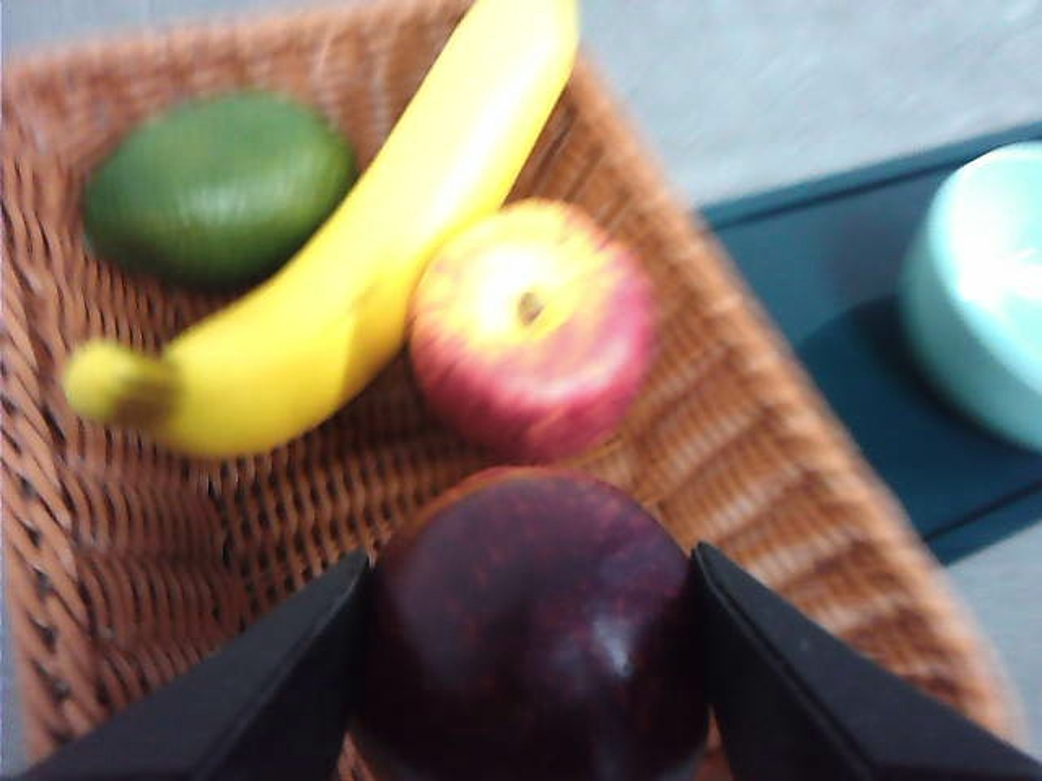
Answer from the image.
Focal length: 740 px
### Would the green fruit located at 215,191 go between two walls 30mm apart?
no

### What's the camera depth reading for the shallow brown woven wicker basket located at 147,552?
Close to 184mm.

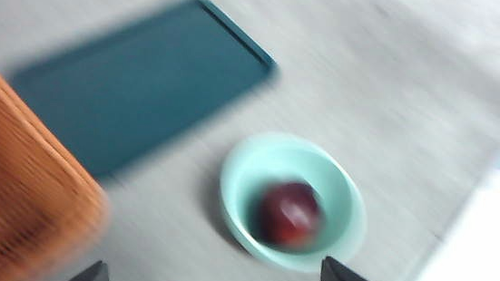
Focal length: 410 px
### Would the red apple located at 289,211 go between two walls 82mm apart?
yes

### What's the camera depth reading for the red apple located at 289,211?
Close to 340mm.

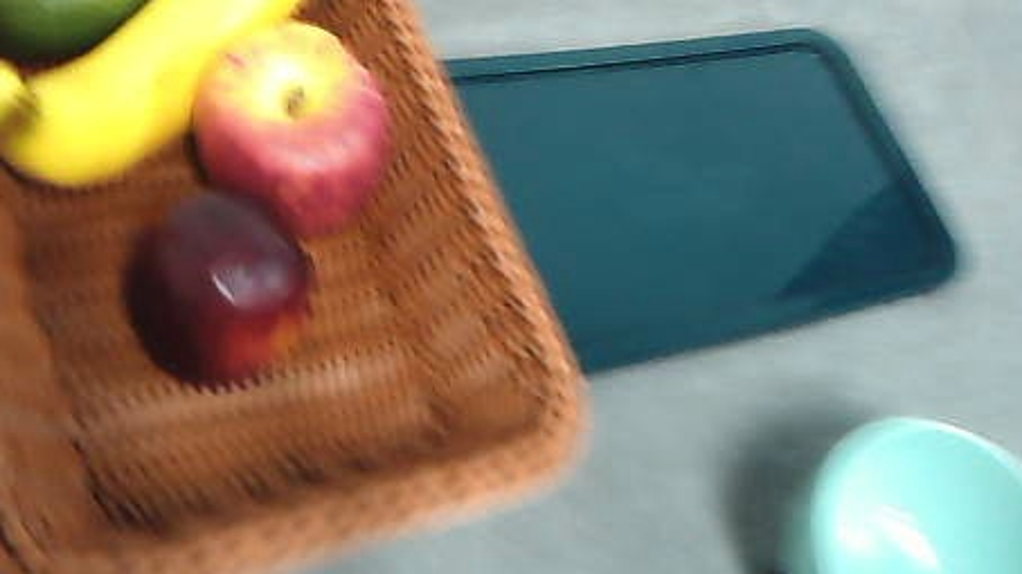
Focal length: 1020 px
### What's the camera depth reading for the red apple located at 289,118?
Close to 353mm.

